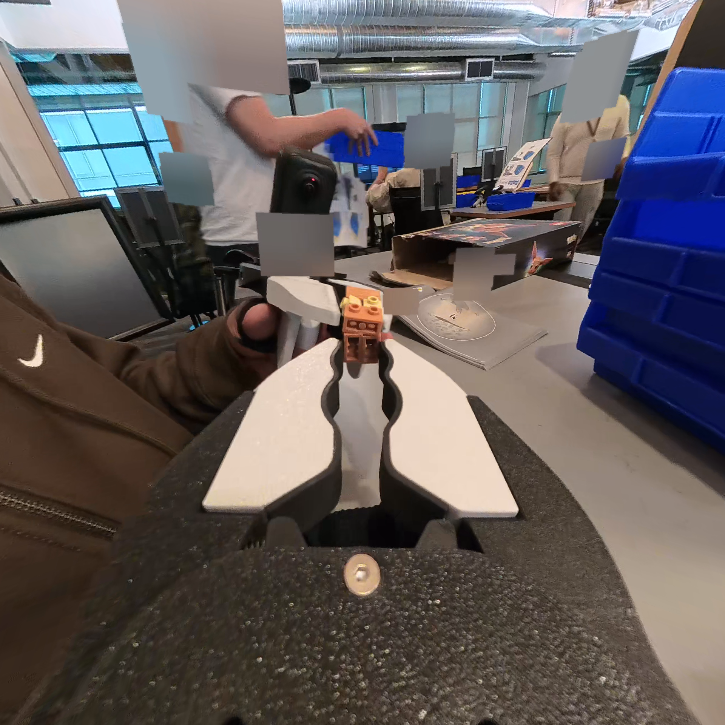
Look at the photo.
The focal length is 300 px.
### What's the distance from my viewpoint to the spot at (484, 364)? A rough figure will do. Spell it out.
thirty-three centimetres

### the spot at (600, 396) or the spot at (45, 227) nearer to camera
the spot at (600, 396)

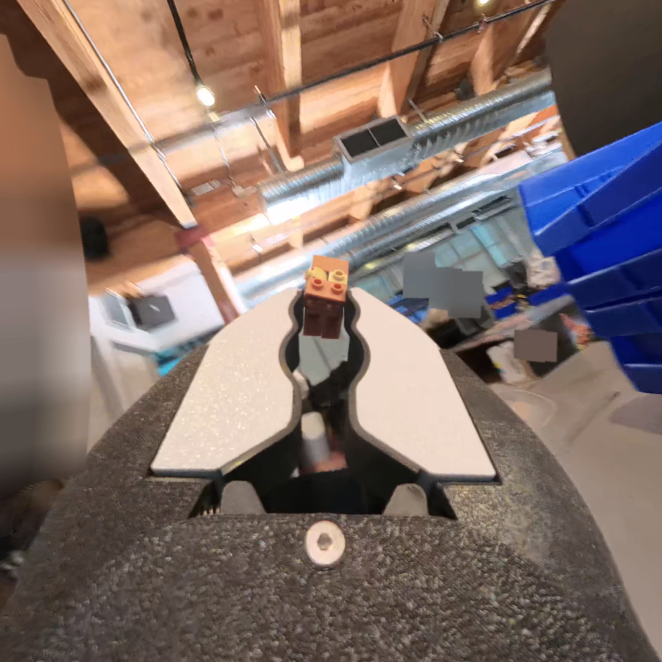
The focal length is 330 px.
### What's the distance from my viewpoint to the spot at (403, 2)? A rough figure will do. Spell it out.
two hundred fifty-eight centimetres

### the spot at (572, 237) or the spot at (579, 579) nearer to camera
the spot at (579, 579)

